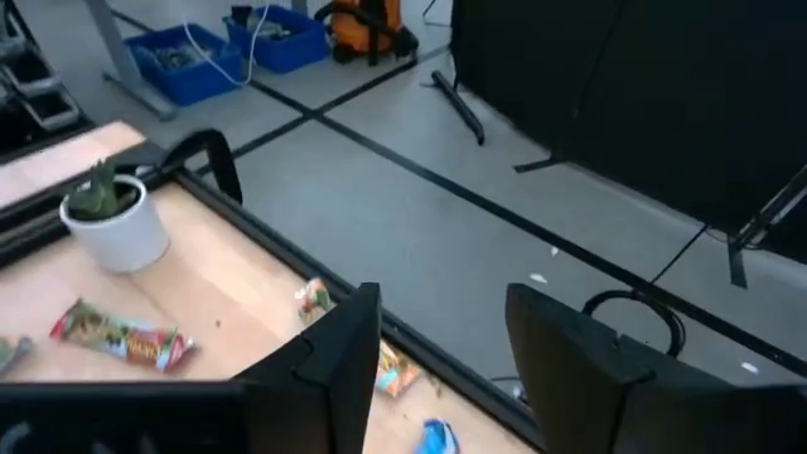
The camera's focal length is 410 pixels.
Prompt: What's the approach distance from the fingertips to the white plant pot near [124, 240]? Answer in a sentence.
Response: Depth-wise, along the approach, the white plant pot near [124, 240] lies in front of the fingers by 279 millimeters.

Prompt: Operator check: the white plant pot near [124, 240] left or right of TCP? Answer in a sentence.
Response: With respect to the fingers, the white plant pot near [124, 240] is located on the left.

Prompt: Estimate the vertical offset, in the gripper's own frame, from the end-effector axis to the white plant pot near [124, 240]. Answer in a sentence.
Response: The TCP, moving up or down in gripper coordinates to center on the white plant pot near [124, 240], needs to go 97 millimeters down.

